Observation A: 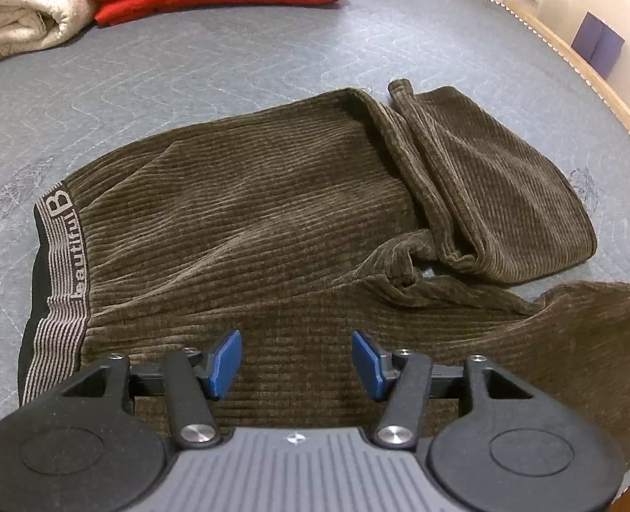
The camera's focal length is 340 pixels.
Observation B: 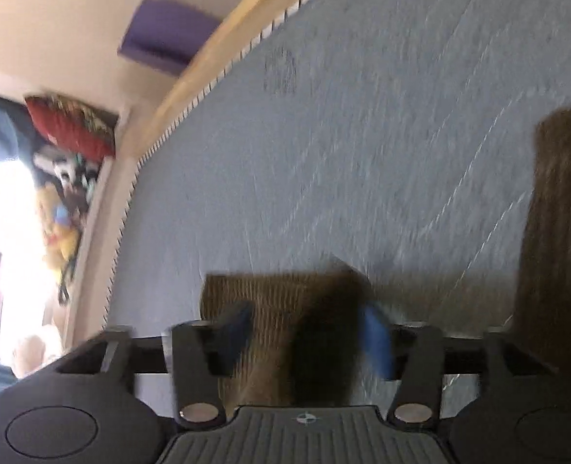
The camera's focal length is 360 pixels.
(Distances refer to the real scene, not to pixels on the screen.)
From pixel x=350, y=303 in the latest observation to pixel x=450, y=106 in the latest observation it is 10.8 cm.
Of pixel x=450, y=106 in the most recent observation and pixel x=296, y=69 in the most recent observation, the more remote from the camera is pixel x=296, y=69 in the most recent observation.
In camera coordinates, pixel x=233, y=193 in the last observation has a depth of 37.5 cm.
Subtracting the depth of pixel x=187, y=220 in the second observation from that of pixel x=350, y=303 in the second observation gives -34.0 cm.
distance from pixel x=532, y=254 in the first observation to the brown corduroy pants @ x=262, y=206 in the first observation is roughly 26.3 cm
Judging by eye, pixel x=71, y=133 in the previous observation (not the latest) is 32.5 cm from the camera.
